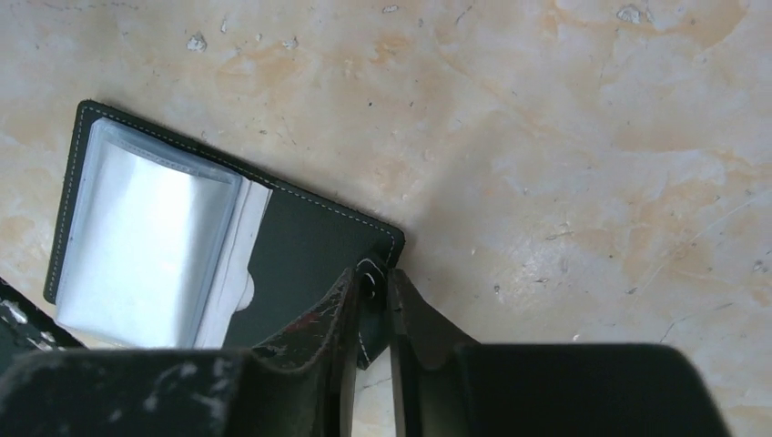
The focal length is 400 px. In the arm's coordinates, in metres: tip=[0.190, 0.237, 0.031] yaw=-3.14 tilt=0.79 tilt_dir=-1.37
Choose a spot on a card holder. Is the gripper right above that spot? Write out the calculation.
Card holder: at (317, 236)
Going straight down, the gripper lands at: (381, 269)
Offset right in the image: about -0.029 m
Offset up in the image: about 0.012 m
Image right, in the arm's axes = (cos(yaw), sin(yaw)) = (cos(-3.14), sin(-3.14)) = (-1.000, -0.002)
Image up, in the arm's axes = (-sin(yaw), cos(yaw)) = (0.002, -1.000)
Move = offset right * image right + offset up * image up = -0.029 * (-1.000, -0.002) + 0.012 * (0.002, -1.000) = (0.029, -0.012) m
Goal = tip + move = (0.190, 0.237) + (0.029, -0.012) = (0.219, 0.225) m
Length of the move = sqrt(0.029^2 + (-0.012)^2) = 0.031 m
Lined up (within 0.02 m)? 0.031 >= 0.02, so no
